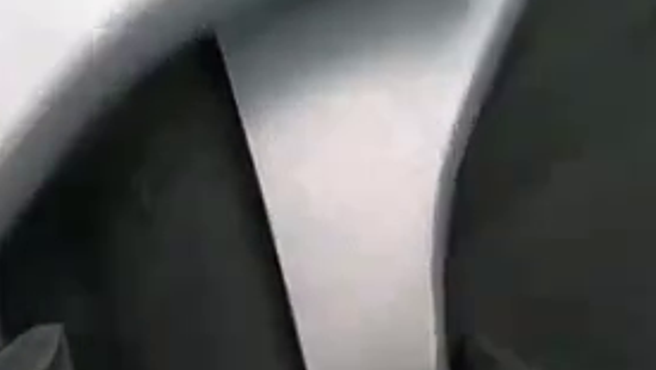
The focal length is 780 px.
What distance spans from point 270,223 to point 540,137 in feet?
0.14

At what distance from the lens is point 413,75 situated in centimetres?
11.9

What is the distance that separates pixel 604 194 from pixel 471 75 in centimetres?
2.7

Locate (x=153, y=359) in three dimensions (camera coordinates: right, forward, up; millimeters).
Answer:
(-27, 118, -27)

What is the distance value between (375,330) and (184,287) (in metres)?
0.03

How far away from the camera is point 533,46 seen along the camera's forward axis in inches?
5.01

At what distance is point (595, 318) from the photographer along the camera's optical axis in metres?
0.12

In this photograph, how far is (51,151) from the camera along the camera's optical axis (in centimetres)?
10.7

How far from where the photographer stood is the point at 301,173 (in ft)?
0.38

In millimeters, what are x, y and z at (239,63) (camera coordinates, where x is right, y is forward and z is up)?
(-14, 120, 19)

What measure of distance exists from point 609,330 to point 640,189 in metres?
0.02

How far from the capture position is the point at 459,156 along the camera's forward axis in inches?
4.65

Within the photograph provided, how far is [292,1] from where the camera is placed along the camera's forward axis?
0.398 ft

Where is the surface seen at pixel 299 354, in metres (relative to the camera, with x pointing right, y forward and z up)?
(-0.005, 0.115, -0.025)

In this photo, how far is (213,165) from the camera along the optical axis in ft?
0.40

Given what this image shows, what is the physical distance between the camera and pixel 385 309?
0.366ft

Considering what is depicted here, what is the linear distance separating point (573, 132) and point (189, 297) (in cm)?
6.4

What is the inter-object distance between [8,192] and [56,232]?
0.02 meters
